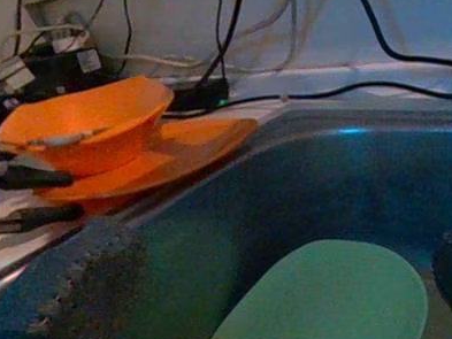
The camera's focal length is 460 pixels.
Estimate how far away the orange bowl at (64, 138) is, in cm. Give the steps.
Real size ≈ 15.6 cm
Edge pixels: (12, 151), (161, 114)
Size in pixels = √((161 − 12)² + (151 − 114)²) = 154 px
Depth = focal length × real size ÷ size in pixels = 460 × 15.6 ÷ 154 = 46.6 cm
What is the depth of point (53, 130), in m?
0.535
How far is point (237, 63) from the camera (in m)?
0.690
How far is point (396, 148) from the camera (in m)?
0.484
